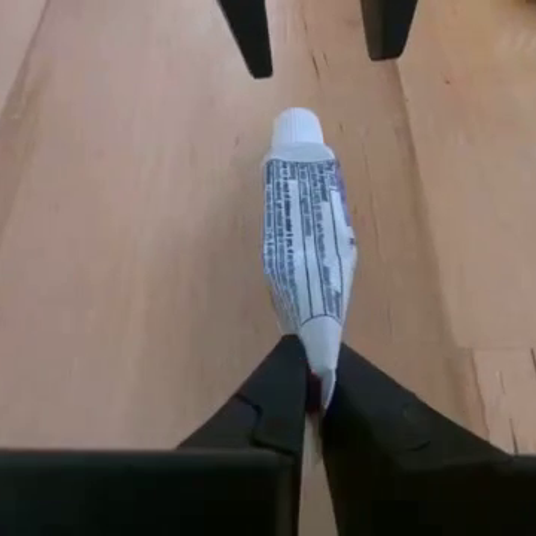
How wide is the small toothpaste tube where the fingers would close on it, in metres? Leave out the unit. 0.020
